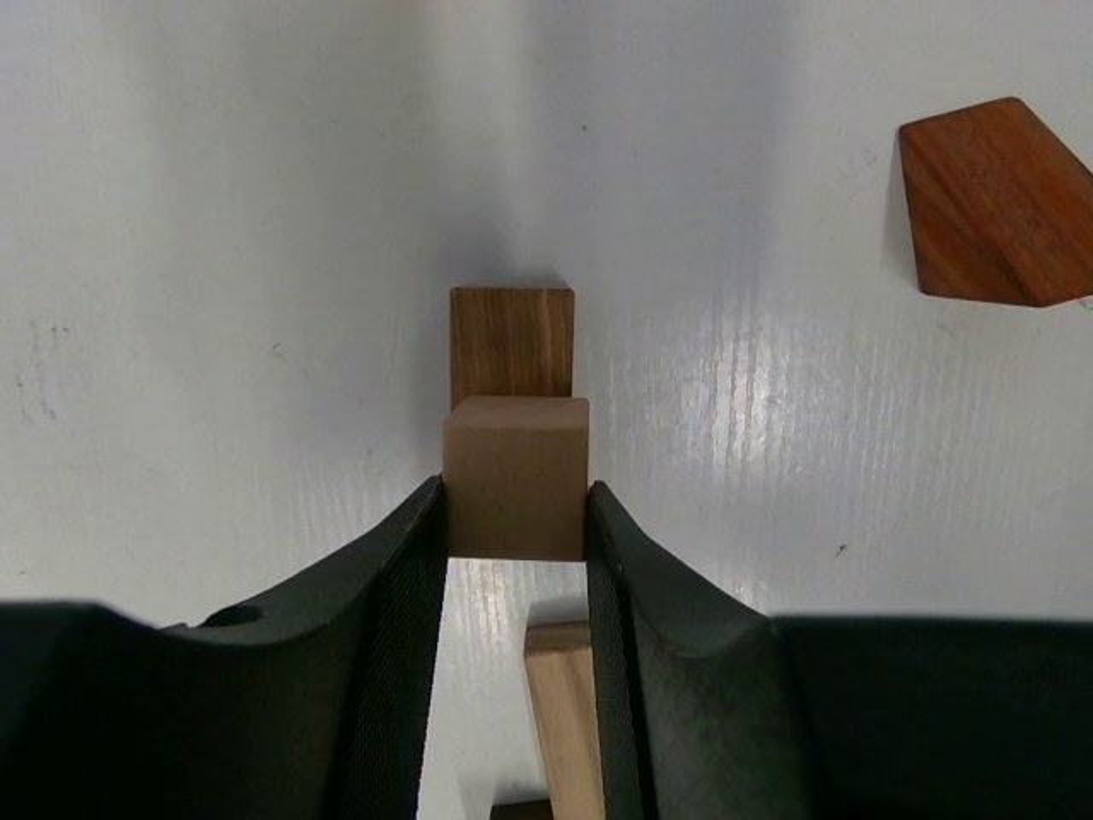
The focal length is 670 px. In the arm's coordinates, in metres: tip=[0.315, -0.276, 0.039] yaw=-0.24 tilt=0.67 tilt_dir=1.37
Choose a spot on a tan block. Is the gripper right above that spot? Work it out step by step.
Tan block: at (514, 448)
Going straight down, the gripper lands at: (517, 493)
Gap right in the image ≈ 0.000 m
Gap up in the image ≈ 0.013 m
Image right, in the arm's axes = (cos(yaw), sin(yaw)) = (cos(-0.24), sin(-0.24)) = (0.971, -0.238)
Image up, in the arm's axes = (-sin(yaw), cos(yaw)) = (0.238, 0.971)
Move = gap right × image right + gap up × image up = 0.000 × (0.971, -0.238) + 0.013 × (0.238, 0.971) = (0.003, 0.013) m
Target = tip + move = (0.315, -0.276) + (0.003, 0.013) = (0.318, -0.263) m
Distance to move = √(0.003² + 0.013²) = 0.013 m
Lined up (within 0.02 m)? 0.013 < 0.02, so yes
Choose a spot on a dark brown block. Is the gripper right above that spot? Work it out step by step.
Dark brown block: at (999, 195)
Going straight down, the gripper lands at: (517, 493)
Gap right in the image ≈ 0.104 m
Gap up in the image ≈ 0.066 m
Image right, in the arm's axes = (cos(yaw), sin(yaw)) = (cos(-0.24), sin(-0.24)) = (0.971, -0.238)
Image up, in the arm's axes = (-sin(yaw), cos(yaw)) = (0.238, 0.971)
Move = gap right × image right + gap up × image up = 0.104 × (0.971, -0.238) + 0.066 × (0.238, 0.971) = (0.117, 0.039) m
Target = tip + move = (0.315, -0.276) + (0.117, 0.039) = (0.432, -0.237) m
Distance to move = √(0.117² + 0.039²) = 0.123 m
Lined up (within 0.02 m)? 0.123 ≥ 0.02, so no
